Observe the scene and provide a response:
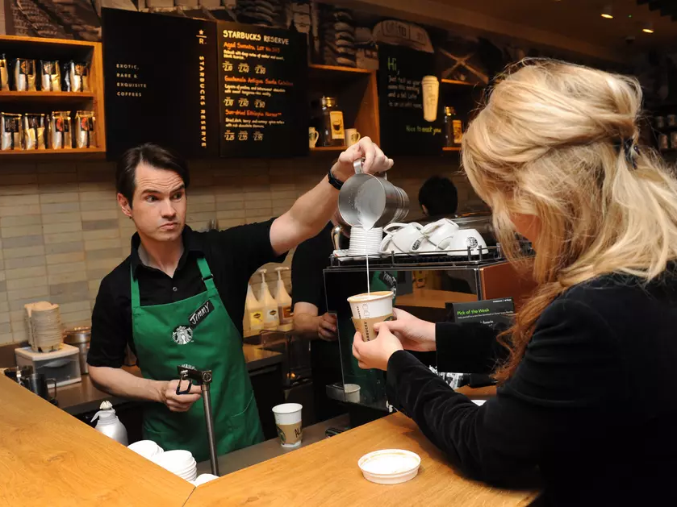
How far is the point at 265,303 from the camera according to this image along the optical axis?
153 inches

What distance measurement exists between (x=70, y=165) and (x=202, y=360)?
1843mm

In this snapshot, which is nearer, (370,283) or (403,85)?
(370,283)

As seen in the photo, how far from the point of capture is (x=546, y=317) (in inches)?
39.1

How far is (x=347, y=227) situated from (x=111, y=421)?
1.06 m

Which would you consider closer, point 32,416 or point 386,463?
point 386,463

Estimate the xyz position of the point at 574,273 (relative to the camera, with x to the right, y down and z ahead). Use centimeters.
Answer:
(37, 3, 104)

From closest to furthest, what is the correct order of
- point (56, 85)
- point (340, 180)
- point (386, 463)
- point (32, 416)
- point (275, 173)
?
1. point (386, 463)
2. point (32, 416)
3. point (340, 180)
4. point (56, 85)
5. point (275, 173)

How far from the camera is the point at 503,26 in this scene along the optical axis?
19.1 feet

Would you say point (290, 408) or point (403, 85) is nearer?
point (290, 408)

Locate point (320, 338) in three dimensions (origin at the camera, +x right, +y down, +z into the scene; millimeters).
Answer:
(-77, 371, 2889)

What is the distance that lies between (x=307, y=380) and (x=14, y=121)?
193 centimetres

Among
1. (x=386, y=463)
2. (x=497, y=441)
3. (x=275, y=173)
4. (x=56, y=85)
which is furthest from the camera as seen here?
(x=275, y=173)

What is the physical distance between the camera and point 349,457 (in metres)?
1.30

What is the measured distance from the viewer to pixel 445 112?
523 cm

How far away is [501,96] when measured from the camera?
111 centimetres

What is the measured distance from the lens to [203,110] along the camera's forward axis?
3761 mm

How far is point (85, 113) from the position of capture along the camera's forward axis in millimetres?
3339

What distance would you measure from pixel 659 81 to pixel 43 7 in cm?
668

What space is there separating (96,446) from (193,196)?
277 cm

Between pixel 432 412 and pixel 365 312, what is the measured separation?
0.31 meters

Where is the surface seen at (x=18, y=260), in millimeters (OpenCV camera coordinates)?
(-1671, 38, 3459)

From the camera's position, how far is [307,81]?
4.18m
